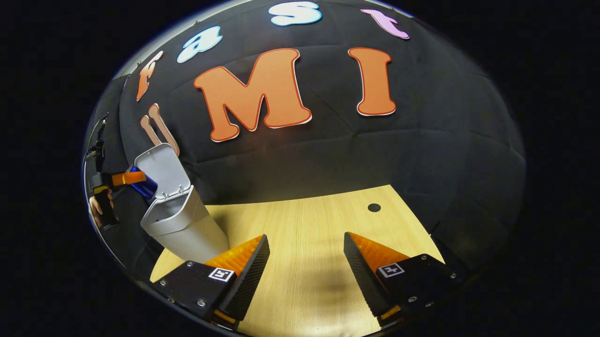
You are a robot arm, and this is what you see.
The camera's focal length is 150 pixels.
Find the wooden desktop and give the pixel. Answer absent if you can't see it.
(304, 234)
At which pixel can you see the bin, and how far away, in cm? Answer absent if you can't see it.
(181, 224), 27cm
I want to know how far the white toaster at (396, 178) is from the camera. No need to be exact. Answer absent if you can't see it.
absent
